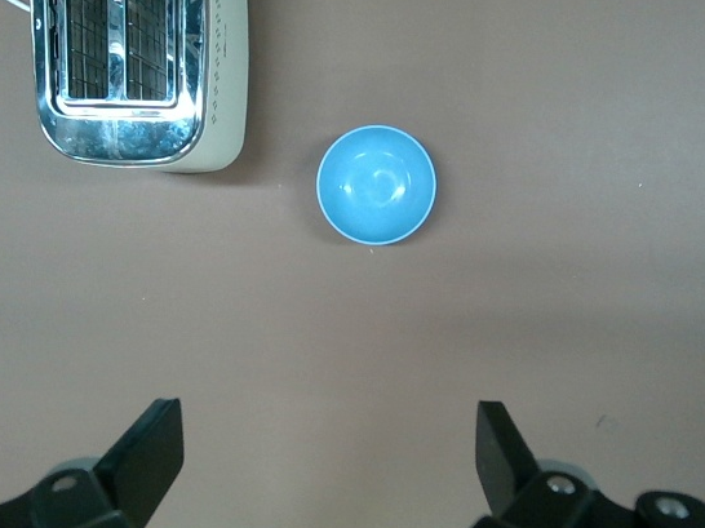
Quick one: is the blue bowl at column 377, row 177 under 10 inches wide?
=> yes
